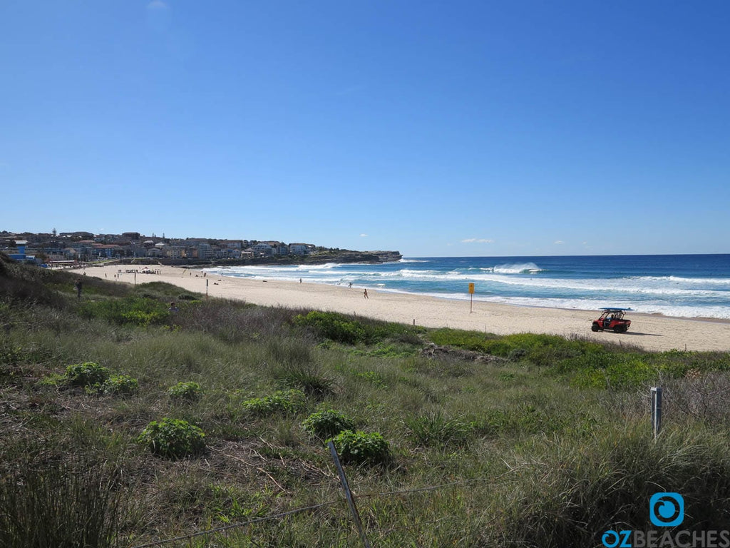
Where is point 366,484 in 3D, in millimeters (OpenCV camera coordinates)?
(9, 1755, 3787)

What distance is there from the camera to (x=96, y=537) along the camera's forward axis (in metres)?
2.36

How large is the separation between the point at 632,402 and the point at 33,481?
6.06 m

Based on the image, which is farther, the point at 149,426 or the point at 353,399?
the point at 353,399

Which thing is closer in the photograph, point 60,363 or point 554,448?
point 554,448

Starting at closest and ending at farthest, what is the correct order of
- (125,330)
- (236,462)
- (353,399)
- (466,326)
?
(236,462) → (353,399) → (125,330) → (466,326)

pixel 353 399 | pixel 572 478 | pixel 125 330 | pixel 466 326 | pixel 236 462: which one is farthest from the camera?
pixel 466 326

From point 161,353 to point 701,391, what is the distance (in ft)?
25.4

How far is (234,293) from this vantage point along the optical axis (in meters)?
47.5

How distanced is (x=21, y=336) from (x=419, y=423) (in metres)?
6.49

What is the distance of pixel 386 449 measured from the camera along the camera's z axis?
4363 millimetres

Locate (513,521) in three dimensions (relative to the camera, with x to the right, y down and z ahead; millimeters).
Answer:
(941, 1563, 2867)

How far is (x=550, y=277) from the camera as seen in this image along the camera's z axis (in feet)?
249

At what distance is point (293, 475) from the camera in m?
3.95

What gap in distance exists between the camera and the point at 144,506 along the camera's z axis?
3.17 metres

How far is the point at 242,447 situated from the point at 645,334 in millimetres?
26109

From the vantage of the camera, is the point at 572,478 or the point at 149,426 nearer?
the point at 572,478

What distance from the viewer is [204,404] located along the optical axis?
5336mm

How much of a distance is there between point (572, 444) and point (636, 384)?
5.10 m

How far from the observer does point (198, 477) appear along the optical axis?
3.68 m

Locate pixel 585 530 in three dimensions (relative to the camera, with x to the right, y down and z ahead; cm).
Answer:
(142, 165, 291)

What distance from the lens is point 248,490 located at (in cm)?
358

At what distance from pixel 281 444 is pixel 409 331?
14654 millimetres
